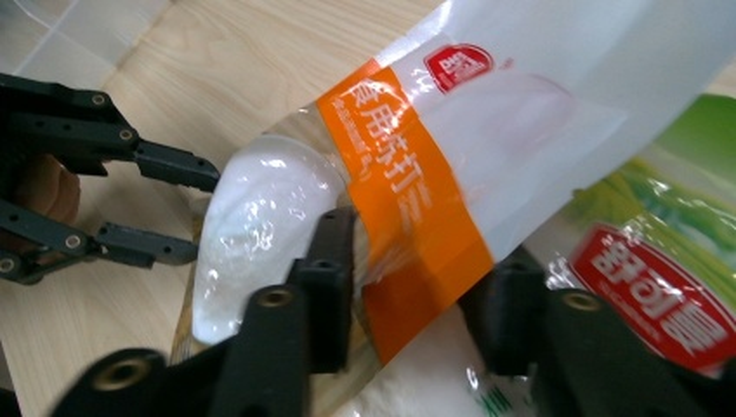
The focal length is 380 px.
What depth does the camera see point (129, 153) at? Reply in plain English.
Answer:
Point (129, 153) is at a depth of 7.3 inches.
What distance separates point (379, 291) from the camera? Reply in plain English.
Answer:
The distance between the lens and point (379, 291) is 3.6 inches.
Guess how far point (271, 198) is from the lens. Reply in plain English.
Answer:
Point (271, 198) sits 5.9 inches from the camera.
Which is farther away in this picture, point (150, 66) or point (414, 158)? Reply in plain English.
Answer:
Measured from the camera, the farther of point (150, 66) and point (414, 158) is point (150, 66).
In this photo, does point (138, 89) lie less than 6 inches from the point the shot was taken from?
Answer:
No.
